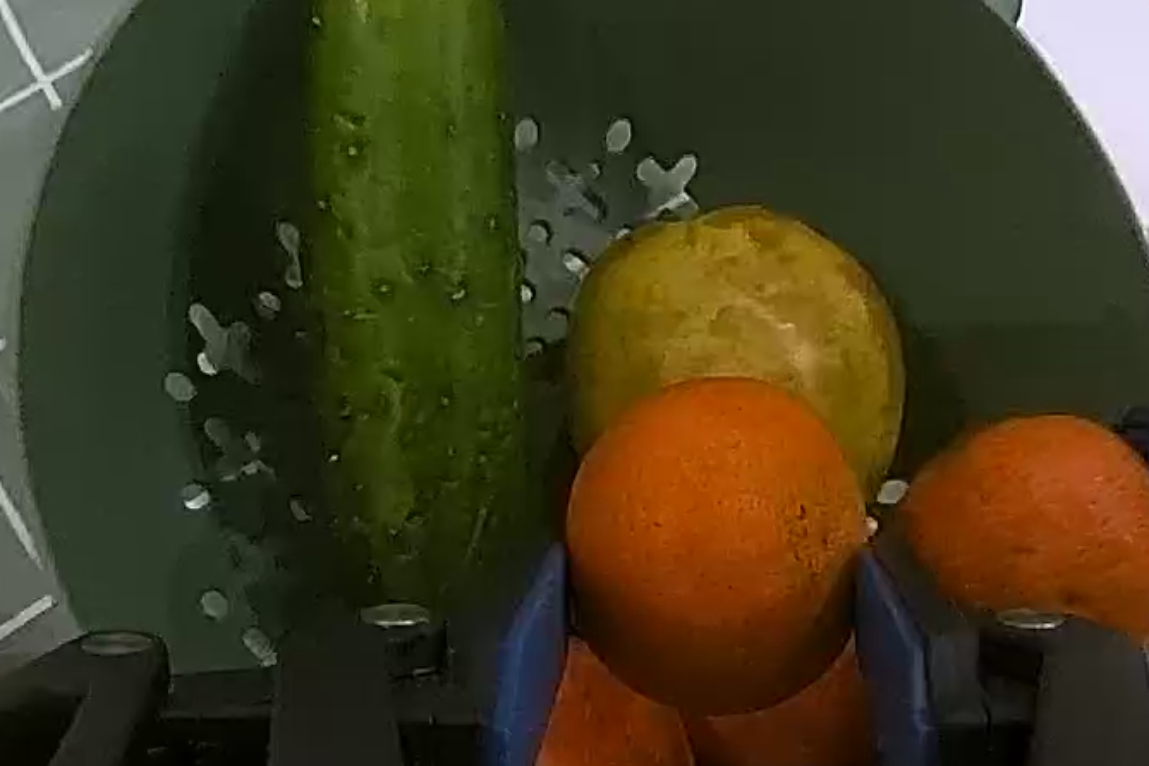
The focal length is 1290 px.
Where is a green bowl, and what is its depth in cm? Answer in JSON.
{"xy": [852, 9], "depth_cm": 24.8}
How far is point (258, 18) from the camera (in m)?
0.203
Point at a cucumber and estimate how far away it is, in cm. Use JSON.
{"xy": [411, 232], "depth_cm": 19.6}
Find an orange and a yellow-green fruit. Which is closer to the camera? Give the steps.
Orange: at (710, 540), depth ~ 14.0 cm
Yellow-green fruit: at (732, 301), depth ~ 22.0 cm
Compare the depths: 14.0 < 22.0
Answer: orange
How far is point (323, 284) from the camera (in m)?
0.197
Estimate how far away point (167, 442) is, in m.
0.211
